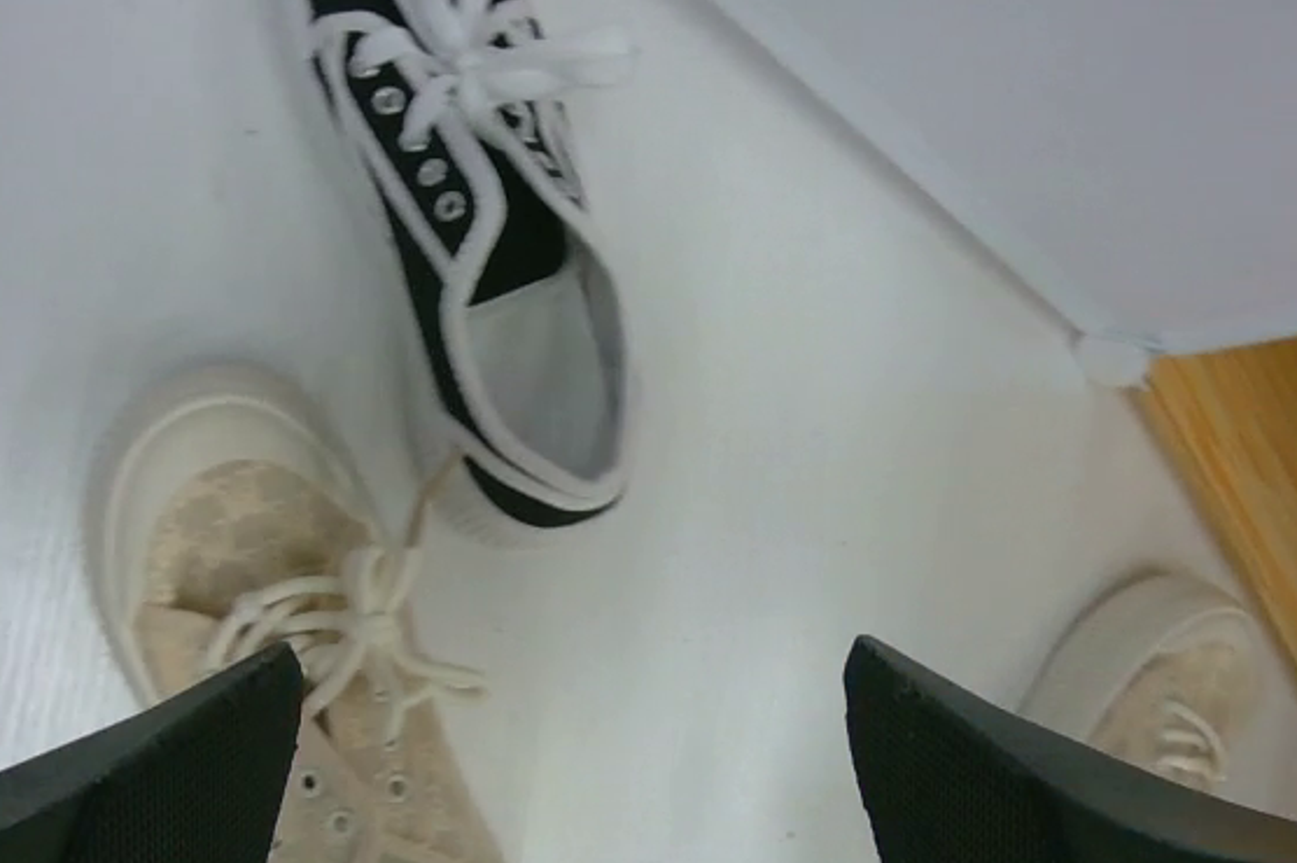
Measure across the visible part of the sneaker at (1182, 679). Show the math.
True size ≈ 10.2 cm
Edges: (1072, 632), (1254, 711)
Apparent size = sqrt((1254 - 1072)^2 + (711 - 632)^2) = 198 px
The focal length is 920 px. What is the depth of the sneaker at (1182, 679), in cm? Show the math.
Distance = focal length * true size / apparent size = 920 * 10.2 / 198 = 47.4 cm
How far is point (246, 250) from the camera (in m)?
0.329
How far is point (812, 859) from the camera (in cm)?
42.9
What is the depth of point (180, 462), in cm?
28.2
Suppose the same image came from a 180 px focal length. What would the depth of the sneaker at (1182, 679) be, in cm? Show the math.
Distance = focal length * true size / apparent size = 180 * 10.2 / 198 = 9.3 cm
